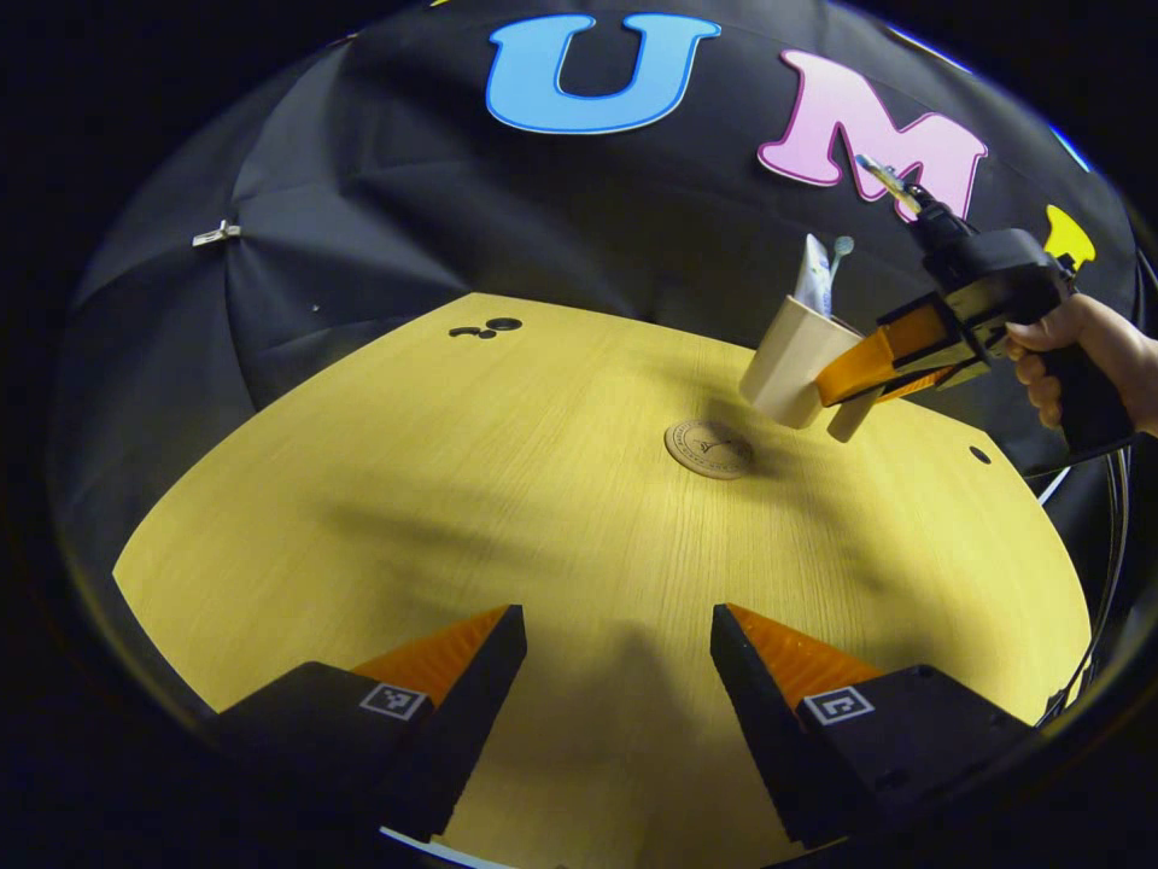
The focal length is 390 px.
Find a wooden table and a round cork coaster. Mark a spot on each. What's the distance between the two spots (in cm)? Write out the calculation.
Wooden table: pixel (456, 483), depth ≈ 27.1 cm
Round cork coaster: pixel (709, 449), depth ≈ 36.0 cm
Offset in the image plane ≈ 21.0 cm
Depth offset = 36.0 − 27.1 = 8.9 cm
Straight-line distance = √(offset in the image plane² + depth offset²) = √(21.0² + 8.9²) = 22.8 cm
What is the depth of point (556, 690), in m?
0.16
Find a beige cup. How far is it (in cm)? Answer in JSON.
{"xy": [783, 362], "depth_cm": 26.0}
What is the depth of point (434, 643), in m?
0.10
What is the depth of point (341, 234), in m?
0.43
